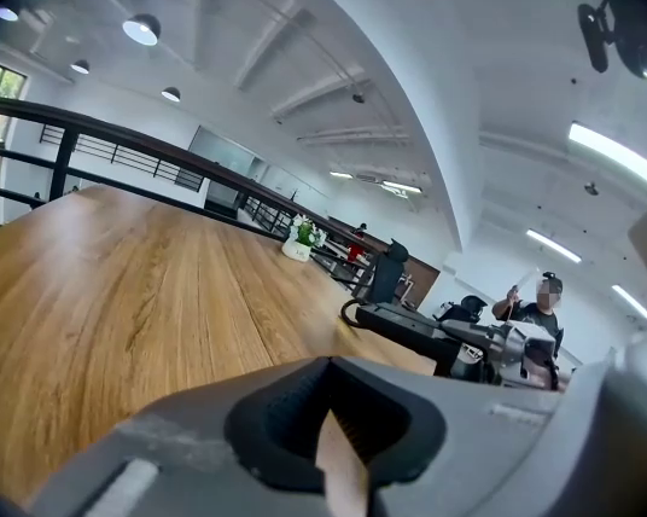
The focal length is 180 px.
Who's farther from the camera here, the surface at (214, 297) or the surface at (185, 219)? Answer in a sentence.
Of the surface at (214, 297) and the surface at (185, 219), the more distant from the viewpoint is the surface at (185, 219).
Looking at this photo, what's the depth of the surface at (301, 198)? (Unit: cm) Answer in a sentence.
Along the camera's viewing axis, the surface at (301, 198) is 595 cm out.
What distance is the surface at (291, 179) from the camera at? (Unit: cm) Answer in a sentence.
Measured from the camera, the surface at (291, 179) is 587 cm away.
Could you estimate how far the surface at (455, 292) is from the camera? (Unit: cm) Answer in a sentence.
The distance from the camera to the surface at (455, 292) is 392 cm.
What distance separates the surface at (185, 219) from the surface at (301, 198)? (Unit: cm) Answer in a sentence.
The actual distance between the surface at (185, 219) and the surface at (301, 198) is close to 569 cm.
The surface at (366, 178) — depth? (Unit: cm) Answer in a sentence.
In camera coordinates, the surface at (366, 178) has a depth of 524 cm.
